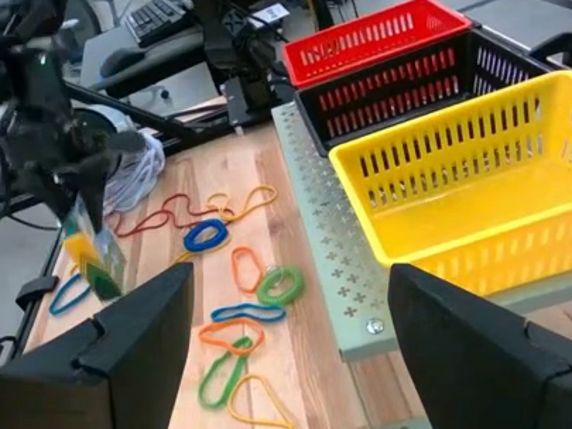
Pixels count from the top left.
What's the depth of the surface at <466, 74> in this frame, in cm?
38.9
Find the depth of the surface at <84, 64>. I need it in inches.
48.1
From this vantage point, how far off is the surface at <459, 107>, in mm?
289
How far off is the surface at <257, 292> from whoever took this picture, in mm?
488
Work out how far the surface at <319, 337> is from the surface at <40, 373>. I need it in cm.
38.8
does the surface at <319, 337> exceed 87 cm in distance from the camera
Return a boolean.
false
